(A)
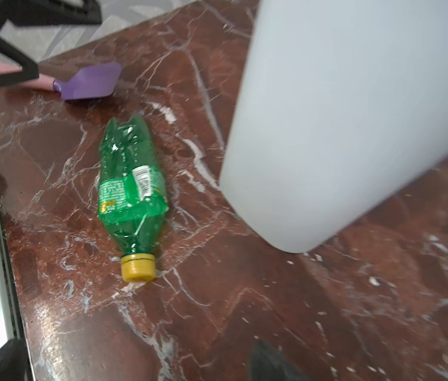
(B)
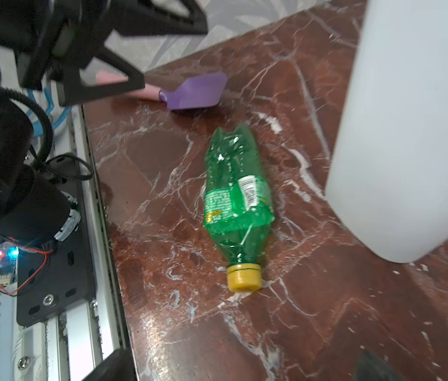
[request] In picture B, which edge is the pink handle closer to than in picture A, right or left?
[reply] right
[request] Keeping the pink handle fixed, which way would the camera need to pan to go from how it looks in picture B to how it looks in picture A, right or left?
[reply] right
